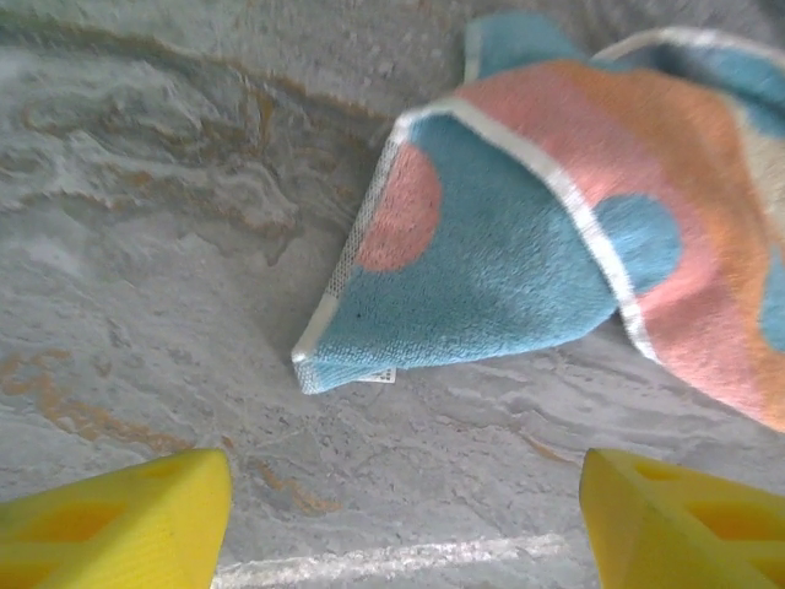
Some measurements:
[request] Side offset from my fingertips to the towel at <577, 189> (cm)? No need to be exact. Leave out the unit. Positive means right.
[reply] 5
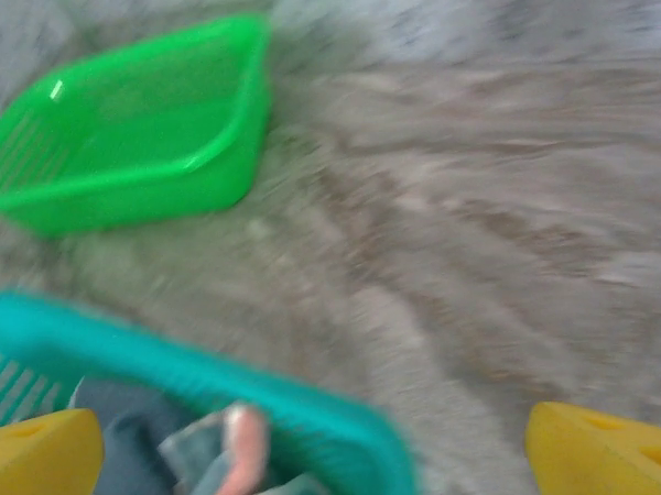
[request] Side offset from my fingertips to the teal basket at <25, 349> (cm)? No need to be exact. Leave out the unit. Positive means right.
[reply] -23
